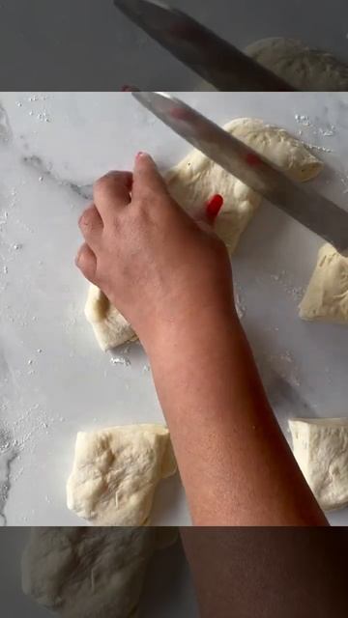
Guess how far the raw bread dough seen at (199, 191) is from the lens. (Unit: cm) Estimated at 80.4 cm.
